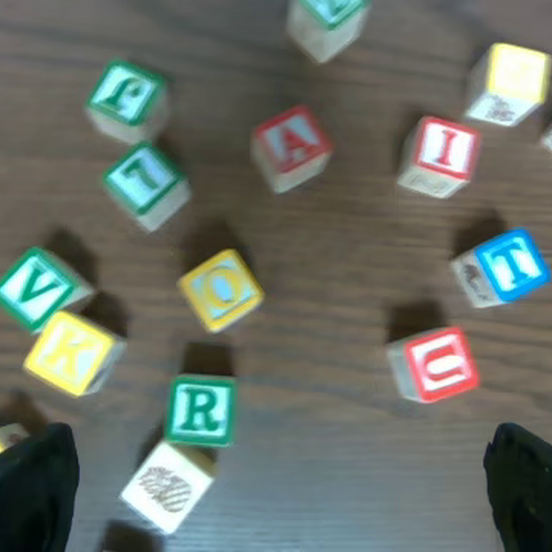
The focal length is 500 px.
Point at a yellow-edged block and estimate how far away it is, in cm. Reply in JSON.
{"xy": [75, 351], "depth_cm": 22.9}
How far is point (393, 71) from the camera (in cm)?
29.6
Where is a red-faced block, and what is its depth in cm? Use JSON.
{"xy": [443, 143], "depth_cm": 25.9}
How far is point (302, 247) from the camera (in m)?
0.276
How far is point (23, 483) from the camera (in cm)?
8.1
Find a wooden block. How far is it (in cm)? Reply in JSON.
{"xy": [221, 290], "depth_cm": 23.9}
